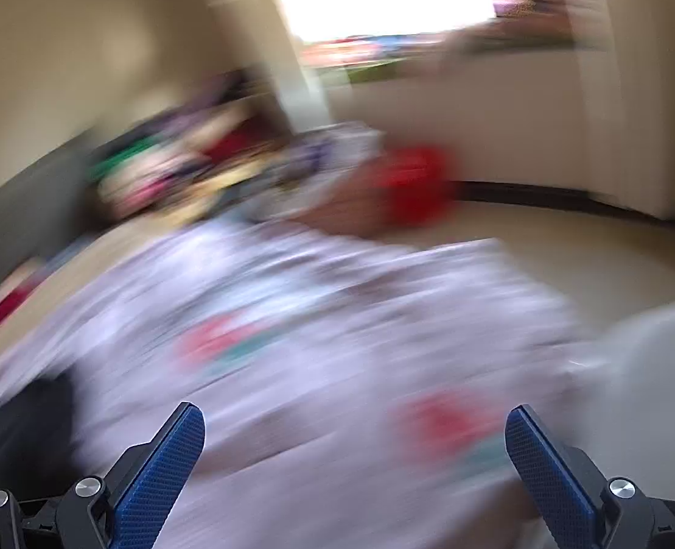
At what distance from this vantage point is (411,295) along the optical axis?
1.028 ft

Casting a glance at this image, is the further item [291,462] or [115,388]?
[115,388]

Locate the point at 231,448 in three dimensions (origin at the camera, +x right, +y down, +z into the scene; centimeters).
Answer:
(-7.4, 11.8, 23.0)

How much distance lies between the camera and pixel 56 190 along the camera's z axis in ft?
5.405

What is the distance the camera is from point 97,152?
1.502 metres

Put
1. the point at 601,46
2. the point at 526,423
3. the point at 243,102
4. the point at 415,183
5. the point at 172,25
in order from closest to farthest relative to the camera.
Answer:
the point at 526,423, the point at 601,46, the point at 415,183, the point at 243,102, the point at 172,25

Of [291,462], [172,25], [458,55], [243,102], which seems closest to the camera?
[291,462]

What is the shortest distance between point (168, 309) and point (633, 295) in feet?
3.674

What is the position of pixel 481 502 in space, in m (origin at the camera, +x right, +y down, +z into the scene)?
(0.076, 0.120, 0.161)

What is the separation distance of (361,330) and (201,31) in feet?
8.708

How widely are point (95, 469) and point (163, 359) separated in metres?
0.145

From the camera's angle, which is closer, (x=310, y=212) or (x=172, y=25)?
(x=310, y=212)

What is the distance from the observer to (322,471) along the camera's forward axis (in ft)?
0.659

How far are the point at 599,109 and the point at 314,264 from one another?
108.8cm

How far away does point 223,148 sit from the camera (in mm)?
1757

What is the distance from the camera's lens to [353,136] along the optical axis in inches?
60.27

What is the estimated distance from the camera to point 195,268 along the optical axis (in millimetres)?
541

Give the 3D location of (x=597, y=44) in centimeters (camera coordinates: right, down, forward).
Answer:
(74.8, -70.5, 74.8)

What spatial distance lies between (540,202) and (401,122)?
0.696 metres

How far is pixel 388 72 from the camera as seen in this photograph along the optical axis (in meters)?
1.460

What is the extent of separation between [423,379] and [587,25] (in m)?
1.180

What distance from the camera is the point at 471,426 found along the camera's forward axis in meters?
0.201
